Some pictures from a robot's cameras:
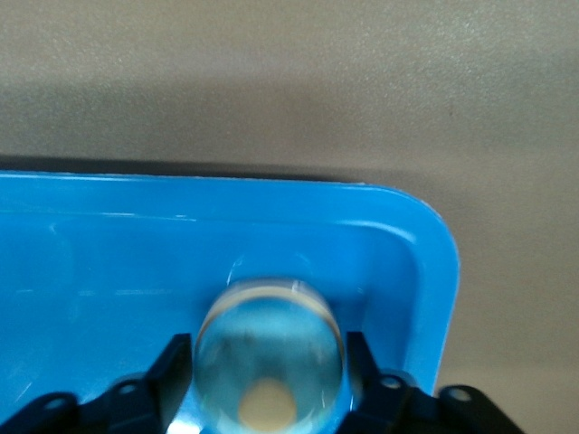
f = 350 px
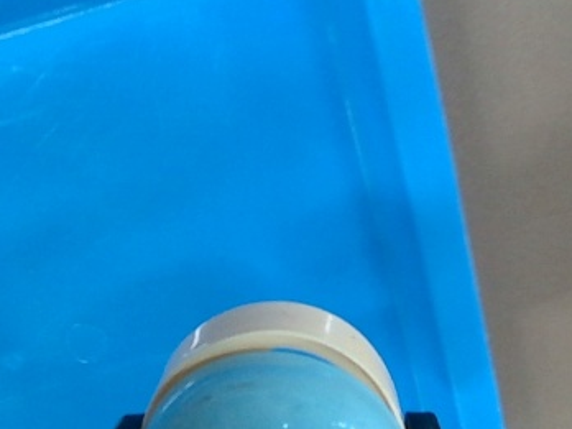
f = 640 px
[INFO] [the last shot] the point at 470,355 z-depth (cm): 20.0
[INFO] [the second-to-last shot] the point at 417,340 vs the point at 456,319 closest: point at 417,340
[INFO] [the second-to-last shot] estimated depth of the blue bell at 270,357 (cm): 12.1
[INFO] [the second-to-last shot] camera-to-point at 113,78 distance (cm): 12.8
